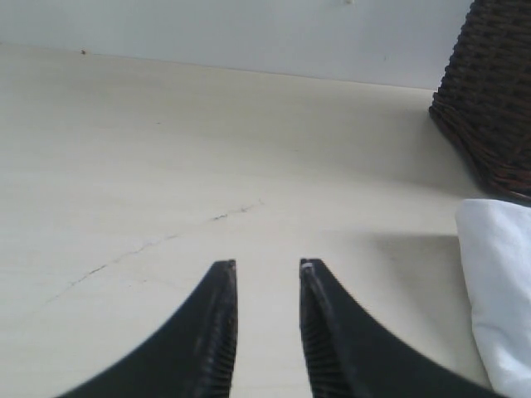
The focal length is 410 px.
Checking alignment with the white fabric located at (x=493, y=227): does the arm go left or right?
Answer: right
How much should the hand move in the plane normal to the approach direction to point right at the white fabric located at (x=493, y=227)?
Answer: right by 18.0 cm, down by 7.8 cm
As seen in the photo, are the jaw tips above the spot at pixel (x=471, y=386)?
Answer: yes
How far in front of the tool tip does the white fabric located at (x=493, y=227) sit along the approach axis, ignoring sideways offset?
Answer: 19.3 cm
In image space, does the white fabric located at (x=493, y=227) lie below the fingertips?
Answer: no
